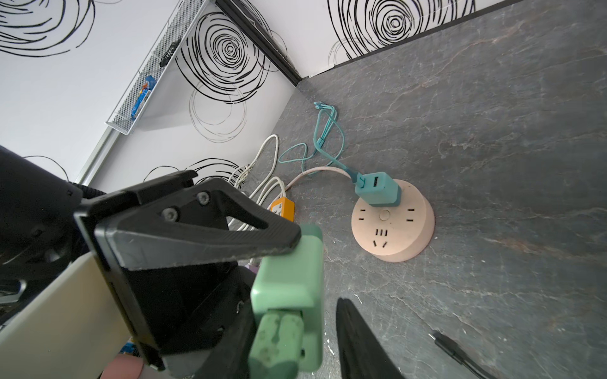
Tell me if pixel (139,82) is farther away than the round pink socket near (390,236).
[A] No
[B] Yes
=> B
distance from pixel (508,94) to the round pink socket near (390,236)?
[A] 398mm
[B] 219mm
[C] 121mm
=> B
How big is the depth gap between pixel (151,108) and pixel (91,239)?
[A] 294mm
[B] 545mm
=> B
